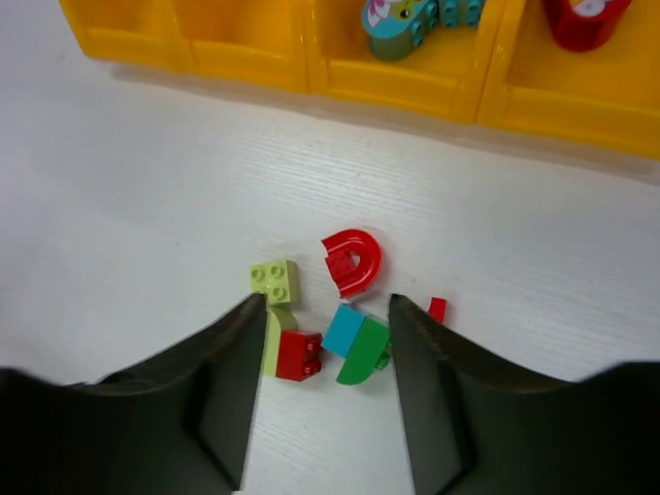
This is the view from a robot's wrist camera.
point (567, 278) camera distance: 26.0cm
point (383, 173) camera distance: 30.6cm
point (263, 419) camera distance: 30.8cm
point (312, 129) camera distance: 32.9cm
point (434, 407) camera distance: 8.0cm
point (651, 251) camera distance: 24.8cm
